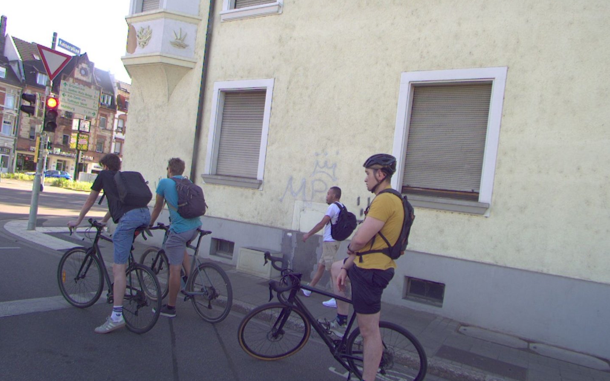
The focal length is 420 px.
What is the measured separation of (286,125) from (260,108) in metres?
0.85

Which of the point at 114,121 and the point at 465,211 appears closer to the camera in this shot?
the point at 465,211

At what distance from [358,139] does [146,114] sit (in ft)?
17.9

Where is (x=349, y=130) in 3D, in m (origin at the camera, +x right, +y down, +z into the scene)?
(0.76, -1.00, 7.31)

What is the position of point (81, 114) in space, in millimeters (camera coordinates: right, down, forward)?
(-5743, -1865, 10614)

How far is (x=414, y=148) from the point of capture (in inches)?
273

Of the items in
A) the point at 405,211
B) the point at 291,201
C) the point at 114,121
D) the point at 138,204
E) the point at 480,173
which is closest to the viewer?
the point at 405,211

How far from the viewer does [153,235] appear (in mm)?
4623

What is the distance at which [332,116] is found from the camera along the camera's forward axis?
24.6ft

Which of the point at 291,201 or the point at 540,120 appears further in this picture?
the point at 291,201

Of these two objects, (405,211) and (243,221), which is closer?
(405,211)

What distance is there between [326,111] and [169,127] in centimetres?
397

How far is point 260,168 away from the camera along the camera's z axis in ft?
26.7

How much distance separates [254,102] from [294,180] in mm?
1917

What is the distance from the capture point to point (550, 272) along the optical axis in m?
5.78

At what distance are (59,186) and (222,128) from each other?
28.7 meters

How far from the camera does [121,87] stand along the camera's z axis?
68.8 m

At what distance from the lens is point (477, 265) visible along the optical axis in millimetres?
6141

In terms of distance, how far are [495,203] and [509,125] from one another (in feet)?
3.57

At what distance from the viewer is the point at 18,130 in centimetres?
5327

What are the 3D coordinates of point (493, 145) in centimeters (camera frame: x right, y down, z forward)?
(272, -62, 623)

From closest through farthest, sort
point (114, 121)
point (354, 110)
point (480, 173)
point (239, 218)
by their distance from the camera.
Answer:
point (480, 173) → point (354, 110) → point (239, 218) → point (114, 121)

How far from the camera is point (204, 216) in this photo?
5.05 m
